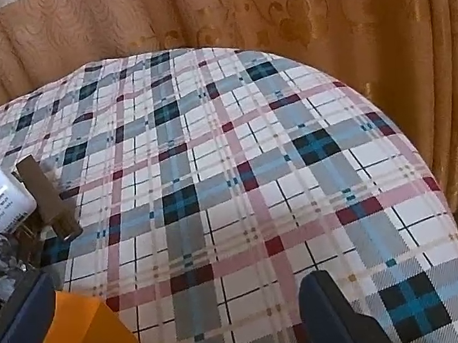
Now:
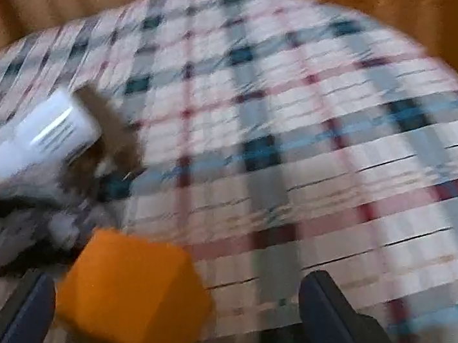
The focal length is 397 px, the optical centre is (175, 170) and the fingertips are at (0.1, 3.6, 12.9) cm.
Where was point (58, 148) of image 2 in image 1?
out of view
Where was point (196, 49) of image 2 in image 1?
[126, 112]
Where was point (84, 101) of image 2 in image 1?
[22, 173]
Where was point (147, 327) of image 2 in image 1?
out of view
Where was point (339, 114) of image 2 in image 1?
[253, 156]
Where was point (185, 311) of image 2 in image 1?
out of view
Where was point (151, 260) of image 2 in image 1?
[87, 312]
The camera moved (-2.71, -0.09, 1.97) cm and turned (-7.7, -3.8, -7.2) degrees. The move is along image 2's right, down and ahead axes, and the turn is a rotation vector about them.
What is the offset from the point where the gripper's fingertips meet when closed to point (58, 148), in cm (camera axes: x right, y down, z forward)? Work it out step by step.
Same point in image 1: out of view, so can't triangulate
Estimated depth ≈ 19.3 cm
Right of the camera ≈ -5.9 cm
Down from the camera ≈ -1.1 cm
From the fingertips = (right, down, depth) - fingertips = (-5.9, -1.1, 19.3) - (0.1, 3.6, 12.9) = (-6.0, -4.7, 6.4) cm
Would closing now pinch that exact spot? no
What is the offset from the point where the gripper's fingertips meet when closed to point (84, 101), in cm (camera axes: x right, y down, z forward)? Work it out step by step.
Same point in image 1: (22, 173)
Lens distortion: too large to triangulate
Estimated depth ≈ 25.5 cm
Right of the camera ≈ -6.0 cm
Down from the camera ≈ -4.5 cm
From the fingertips = (right, down, depth) - fingertips = (-6.0, -4.5, 25.5) - (0.1, 3.6, 12.9) = (-6.1, -8.1, 12.6) cm
Would closing now pinch that exact spot? no
